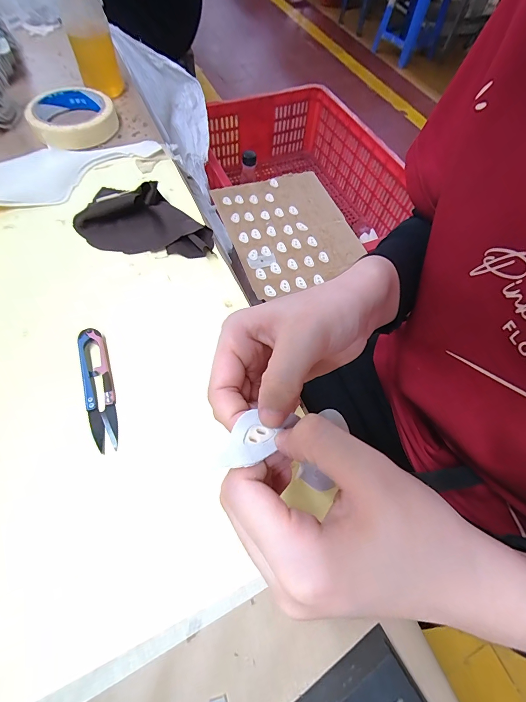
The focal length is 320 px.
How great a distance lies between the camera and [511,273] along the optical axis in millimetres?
214

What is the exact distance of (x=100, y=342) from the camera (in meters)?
0.265

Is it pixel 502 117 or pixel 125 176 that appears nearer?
pixel 502 117

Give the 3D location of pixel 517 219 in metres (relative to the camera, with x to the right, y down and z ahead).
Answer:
(0.160, -0.082, 0.202)

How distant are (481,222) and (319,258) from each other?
39.1 centimetres

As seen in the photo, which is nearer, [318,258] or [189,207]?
[189,207]

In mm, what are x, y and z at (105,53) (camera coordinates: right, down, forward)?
(-216, -407, 450)

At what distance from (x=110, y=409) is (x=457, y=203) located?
0.970 ft

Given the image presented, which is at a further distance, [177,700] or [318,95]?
[318,95]

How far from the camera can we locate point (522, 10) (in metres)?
0.169

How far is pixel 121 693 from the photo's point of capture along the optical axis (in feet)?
0.558

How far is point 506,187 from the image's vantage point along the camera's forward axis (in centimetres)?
20.2

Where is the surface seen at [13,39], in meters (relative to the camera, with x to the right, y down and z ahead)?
(-0.378, -0.471, 0.497)

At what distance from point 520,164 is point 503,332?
0.104 m

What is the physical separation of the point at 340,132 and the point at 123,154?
2.455 ft

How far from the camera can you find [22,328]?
287 mm

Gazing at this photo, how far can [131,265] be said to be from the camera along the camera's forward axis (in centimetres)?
31.5

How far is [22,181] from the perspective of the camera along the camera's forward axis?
1.094 feet

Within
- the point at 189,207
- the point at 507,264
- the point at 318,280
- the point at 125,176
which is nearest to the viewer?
the point at 507,264

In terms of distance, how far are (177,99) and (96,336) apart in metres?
0.661

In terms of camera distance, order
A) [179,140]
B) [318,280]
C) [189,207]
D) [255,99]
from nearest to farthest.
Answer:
[189,207] < [318,280] < [179,140] < [255,99]

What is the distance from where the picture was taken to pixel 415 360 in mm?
293

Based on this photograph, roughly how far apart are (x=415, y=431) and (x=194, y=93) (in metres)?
0.747
